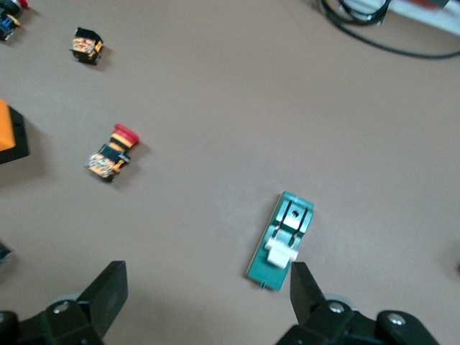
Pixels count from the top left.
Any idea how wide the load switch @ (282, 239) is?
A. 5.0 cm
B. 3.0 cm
A
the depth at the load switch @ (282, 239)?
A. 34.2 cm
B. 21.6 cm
A
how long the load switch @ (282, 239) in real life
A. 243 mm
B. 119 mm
B
